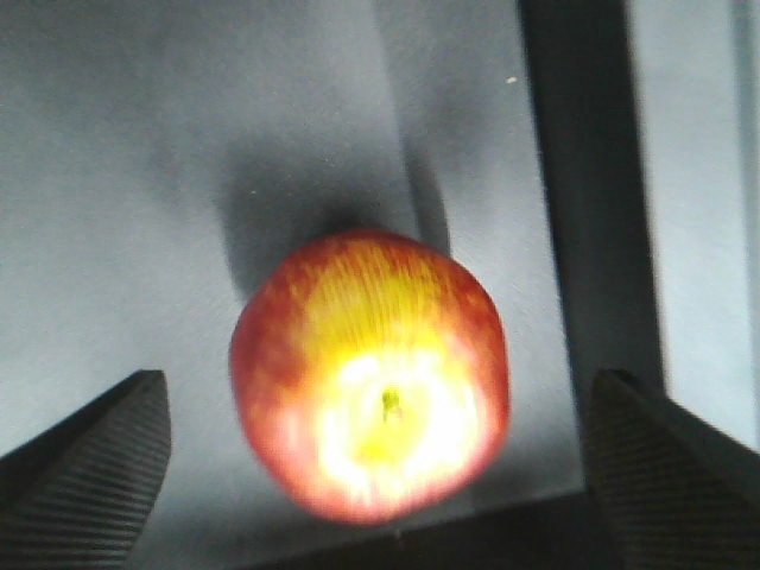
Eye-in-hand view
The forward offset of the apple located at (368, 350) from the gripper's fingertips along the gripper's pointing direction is 20 millimetres.
